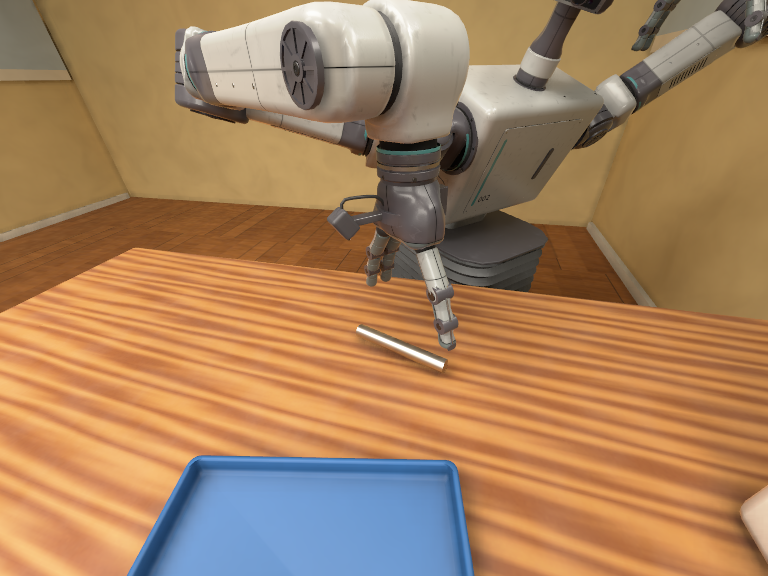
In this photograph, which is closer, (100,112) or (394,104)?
(394,104)

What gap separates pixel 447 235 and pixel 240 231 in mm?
2441

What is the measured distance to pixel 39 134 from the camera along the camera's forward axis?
290.1 cm

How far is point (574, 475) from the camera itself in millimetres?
301

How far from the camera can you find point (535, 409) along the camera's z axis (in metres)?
0.362

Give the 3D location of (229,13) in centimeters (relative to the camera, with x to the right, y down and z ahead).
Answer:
(-122.2, -217.1, 243.2)

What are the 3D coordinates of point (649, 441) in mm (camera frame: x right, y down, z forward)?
(282, 163, 327)

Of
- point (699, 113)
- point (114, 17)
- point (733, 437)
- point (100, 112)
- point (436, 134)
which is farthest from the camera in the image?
point (100, 112)

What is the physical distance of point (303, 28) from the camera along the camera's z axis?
176 millimetres

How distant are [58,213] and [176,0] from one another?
2.334m

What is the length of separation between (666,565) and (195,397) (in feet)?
1.616

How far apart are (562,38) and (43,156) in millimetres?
4387

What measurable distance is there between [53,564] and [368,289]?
0.466 metres

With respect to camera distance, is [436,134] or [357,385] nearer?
[436,134]

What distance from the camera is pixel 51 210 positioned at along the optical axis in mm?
3050

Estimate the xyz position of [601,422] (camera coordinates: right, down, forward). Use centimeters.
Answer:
(24.5, 15.1, 34.6)

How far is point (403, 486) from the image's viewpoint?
292 millimetres

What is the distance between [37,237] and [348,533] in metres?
4.056

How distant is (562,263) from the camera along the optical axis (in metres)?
2.127

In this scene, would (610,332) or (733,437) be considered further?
(610,332)

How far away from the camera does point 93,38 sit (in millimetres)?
2816

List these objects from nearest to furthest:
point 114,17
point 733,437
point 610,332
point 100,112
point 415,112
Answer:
point 415,112 < point 733,437 < point 610,332 < point 114,17 < point 100,112

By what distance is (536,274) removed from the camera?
2.020 m
